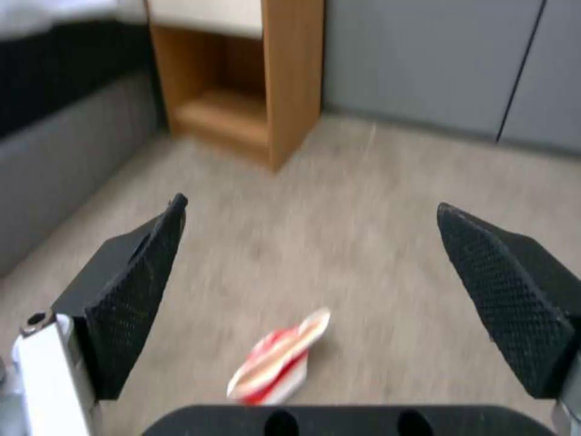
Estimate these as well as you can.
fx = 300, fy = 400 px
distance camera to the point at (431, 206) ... 68 centimeters
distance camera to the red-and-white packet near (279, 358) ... 39 centimeters
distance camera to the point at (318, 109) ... 97 centimeters
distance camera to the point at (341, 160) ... 81 centimeters
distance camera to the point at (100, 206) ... 70 centimeters
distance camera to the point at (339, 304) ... 50 centimeters
